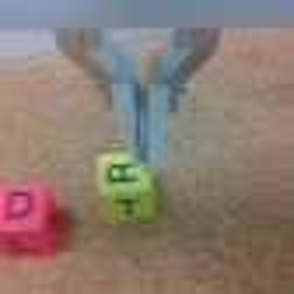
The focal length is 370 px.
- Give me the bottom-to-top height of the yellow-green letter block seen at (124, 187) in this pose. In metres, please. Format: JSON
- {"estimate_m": 0.036}
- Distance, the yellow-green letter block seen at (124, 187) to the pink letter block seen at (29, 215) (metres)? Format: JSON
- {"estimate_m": 0.060}
